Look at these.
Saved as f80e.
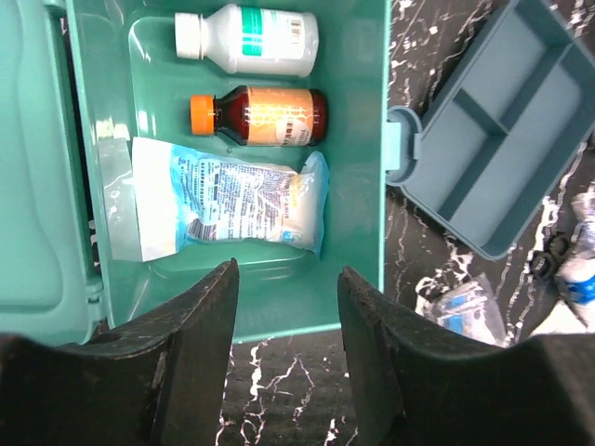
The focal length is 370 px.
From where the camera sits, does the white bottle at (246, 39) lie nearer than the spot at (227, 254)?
yes
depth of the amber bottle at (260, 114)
The camera sees the amber bottle at (260, 114) at a depth of 26.1 cm.
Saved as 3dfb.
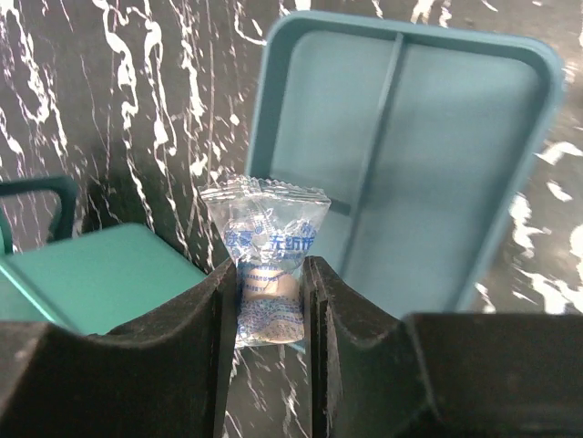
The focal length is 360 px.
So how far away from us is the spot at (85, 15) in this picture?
The distance between the camera and the spot at (85, 15) comes out to 31.5 cm.
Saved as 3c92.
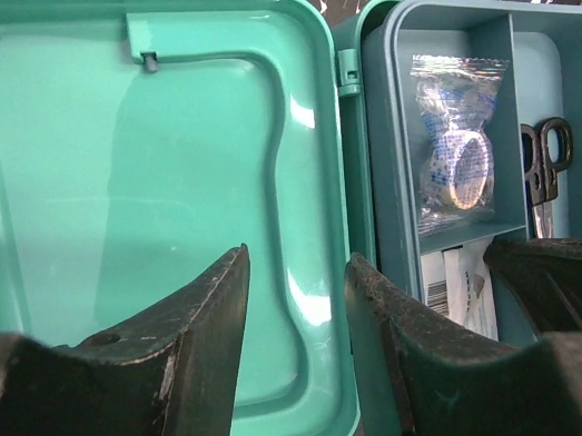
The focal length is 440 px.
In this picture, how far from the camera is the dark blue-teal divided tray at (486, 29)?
The estimated depth of the dark blue-teal divided tray at (486, 29) from the camera is 21.6 cm.
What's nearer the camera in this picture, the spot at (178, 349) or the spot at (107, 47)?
The nearer to the camera, of the spot at (178, 349) and the spot at (107, 47), is the spot at (178, 349).
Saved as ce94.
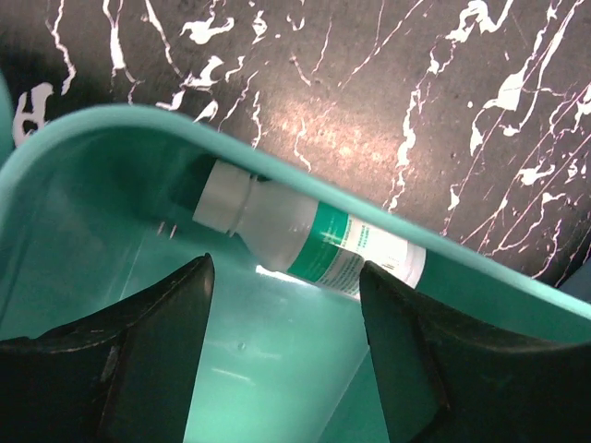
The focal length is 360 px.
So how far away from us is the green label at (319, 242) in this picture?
From the viewpoint of this photo, the green label at (319, 242) is 14.6 cm away.
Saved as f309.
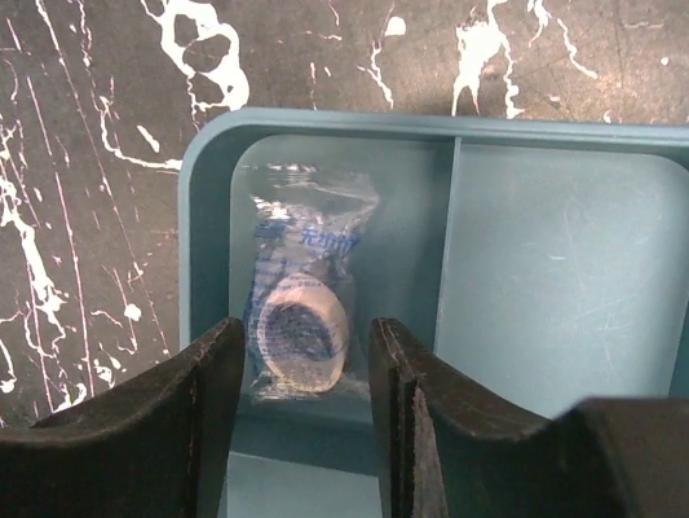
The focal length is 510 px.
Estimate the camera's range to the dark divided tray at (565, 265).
In camera coordinates, the dark divided tray at (565, 265) has a depth of 15.7 cm.
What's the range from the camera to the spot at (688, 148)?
The distance between the camera and the spot at (688, 148) comes out to 12.3 cm.
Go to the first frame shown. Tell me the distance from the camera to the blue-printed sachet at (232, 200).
The blue-printed sachet at (232, 200) appears at a camera distance of 28.9 cm.
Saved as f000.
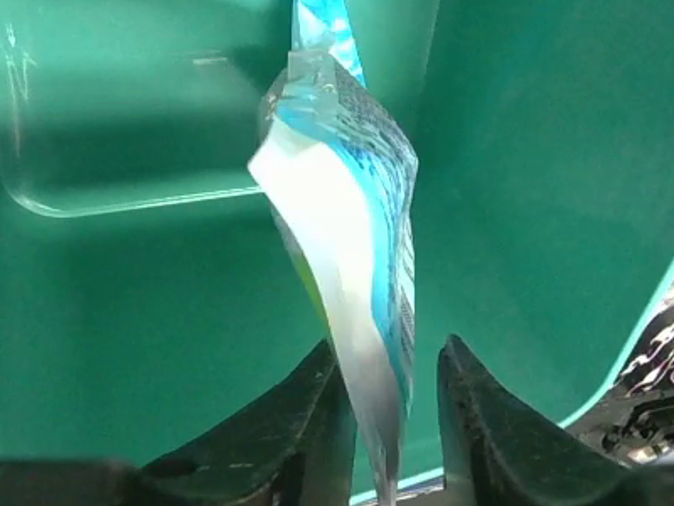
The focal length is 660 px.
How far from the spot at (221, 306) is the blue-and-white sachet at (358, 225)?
A string stretched from the blue-and-white sachet at (358, 225) to the spot at (221, 306) would measure 11.7 cm.
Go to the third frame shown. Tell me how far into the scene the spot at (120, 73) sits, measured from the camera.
The range from the camera to the spot at (120, 73) is 18.9 cm.
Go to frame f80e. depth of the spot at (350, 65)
The distance from the camera to the spot at (350, 65) is 23.4 cm.
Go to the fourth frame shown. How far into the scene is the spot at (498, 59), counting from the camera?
The distance from the camera to the spot at (498, 59) is 18.3 cm.
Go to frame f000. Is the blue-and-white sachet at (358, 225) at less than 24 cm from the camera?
yes
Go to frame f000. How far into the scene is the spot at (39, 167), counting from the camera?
Relative to the camera, the spot at (39, 167) sits at a depth of 21.5 cm.
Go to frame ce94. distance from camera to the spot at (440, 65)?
The depth of the spot at (440, 65) is 18.1 cm.
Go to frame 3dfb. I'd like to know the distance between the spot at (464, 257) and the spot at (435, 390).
A string stretched from the spot at (464, 257) to the spot at (435, 390) would measure 20.4 cm.
